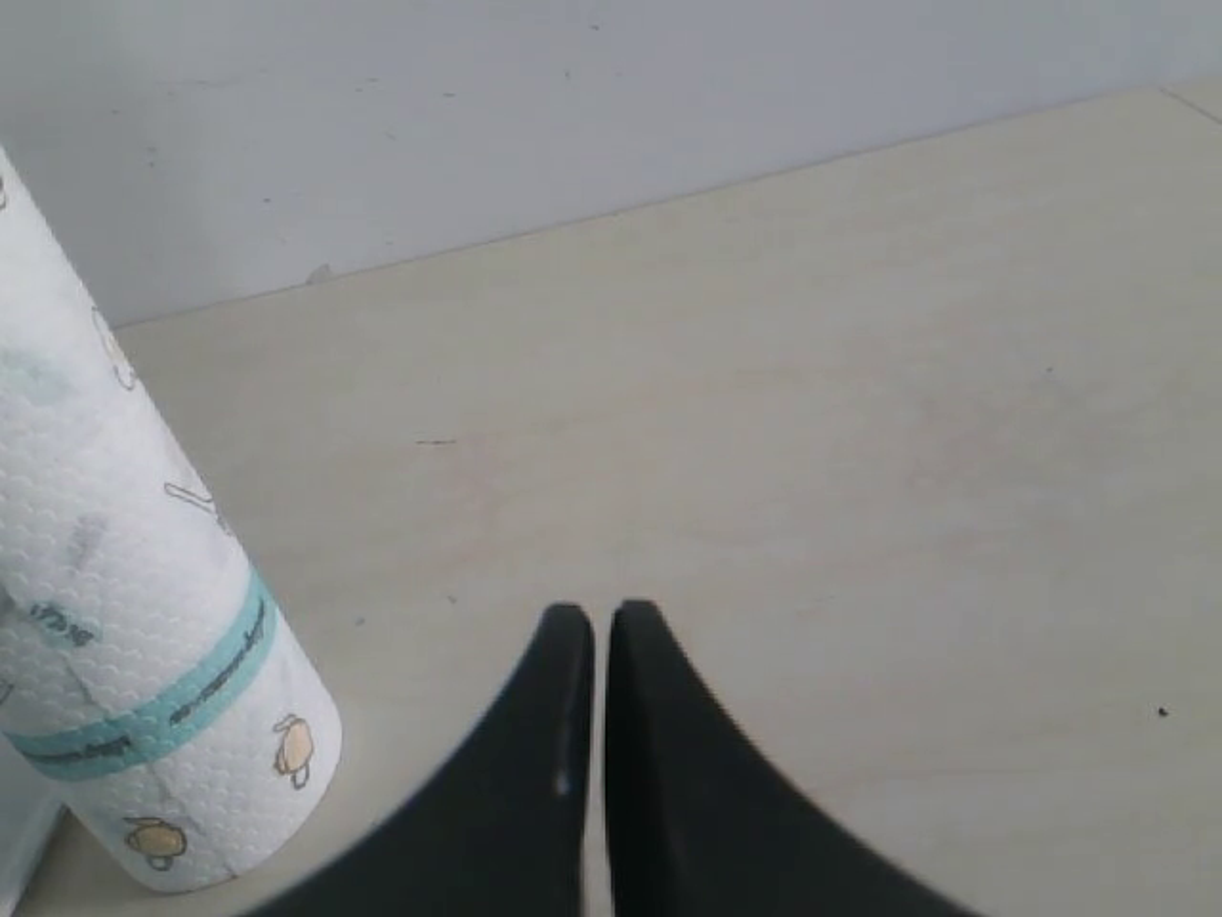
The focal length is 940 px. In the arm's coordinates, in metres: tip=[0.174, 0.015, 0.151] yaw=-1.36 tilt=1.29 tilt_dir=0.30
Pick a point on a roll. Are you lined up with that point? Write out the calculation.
Roll: at (136, 688)
Spot straight below the gripper: below the picture
Gap right in the picture ≈ -0.157 m
Gap up in the picture ≈ 0.089 m
Picture right, in the arm's axes = (cos(yaw), sin(yaw)) = (cos(-1.36), sin(-1.36)) = (0.209, -0.978)
Picture up, in the arm's axes = (-sin(yaw), cos(yaw)) = (0.978, 0.209)
Move = gap right × picture right + gap up × picture up = -0.157 × (0.209, -0.978) + 0.089 × (0.978, 0.209) = (0.054, 0.172) m
New position = tip + move = (0.174, 0.015) + (0.054, 0.172) = (0.228, 0.187) m
Distance to move = √(0.054² + 0.172²) = 0.180 m
Lined up (within 0.02 m)? 0.180 ≥ 0.02, so no
